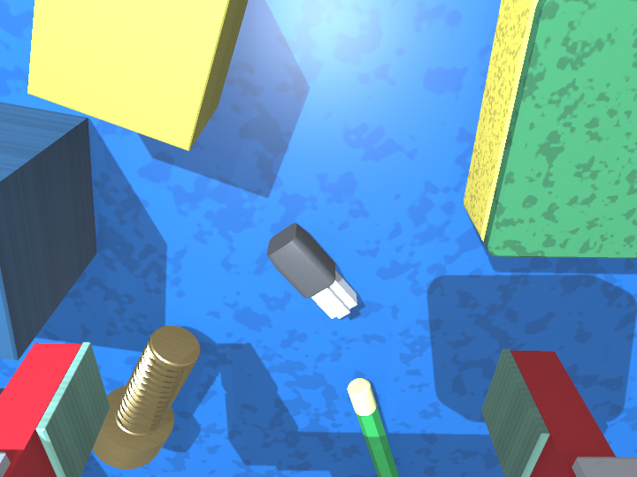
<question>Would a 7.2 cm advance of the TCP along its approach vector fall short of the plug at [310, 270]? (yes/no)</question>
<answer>no</answer>
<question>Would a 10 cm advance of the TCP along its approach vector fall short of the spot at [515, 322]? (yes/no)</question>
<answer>no</answer>
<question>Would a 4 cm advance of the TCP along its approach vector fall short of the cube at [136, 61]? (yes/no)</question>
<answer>no</answer>
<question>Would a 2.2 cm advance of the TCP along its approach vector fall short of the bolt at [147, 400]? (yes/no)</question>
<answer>yes</answer>
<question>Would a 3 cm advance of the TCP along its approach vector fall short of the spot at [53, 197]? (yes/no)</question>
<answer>yes</answer>
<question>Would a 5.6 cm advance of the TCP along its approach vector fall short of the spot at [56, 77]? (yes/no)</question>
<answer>no</answer>
